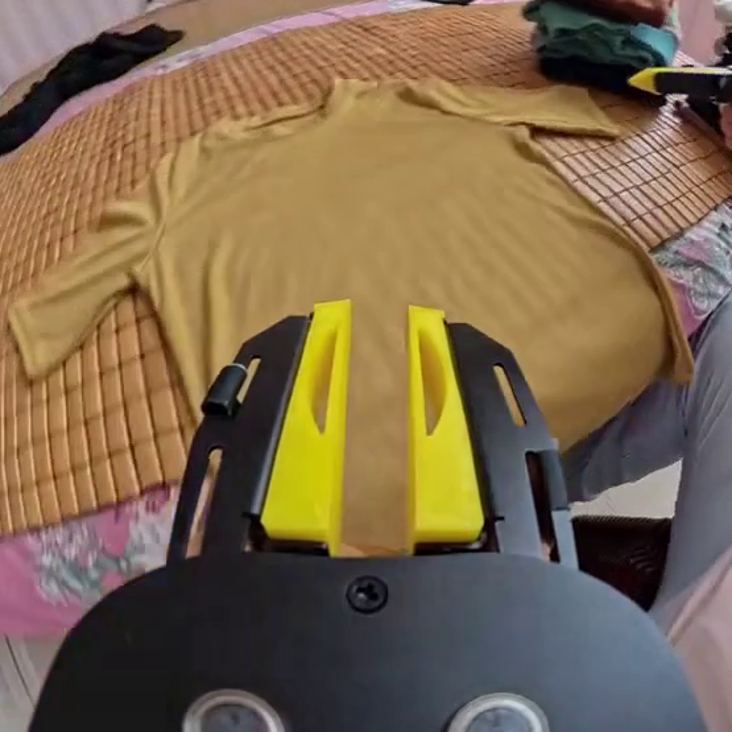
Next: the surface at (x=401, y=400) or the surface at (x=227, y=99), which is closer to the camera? That would be the surface at (x=401, y=400).
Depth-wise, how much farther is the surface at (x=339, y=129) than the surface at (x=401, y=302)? Around 0.13 m, I think.
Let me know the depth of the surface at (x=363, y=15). Maybe 0.71 m.
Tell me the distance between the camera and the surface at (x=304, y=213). 0.40 m or so.
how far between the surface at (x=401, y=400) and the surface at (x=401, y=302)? It's about 0.10 m.
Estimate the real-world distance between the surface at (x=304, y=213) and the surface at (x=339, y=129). roughly 0.19 m
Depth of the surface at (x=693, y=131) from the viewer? It's 0.45 m away.
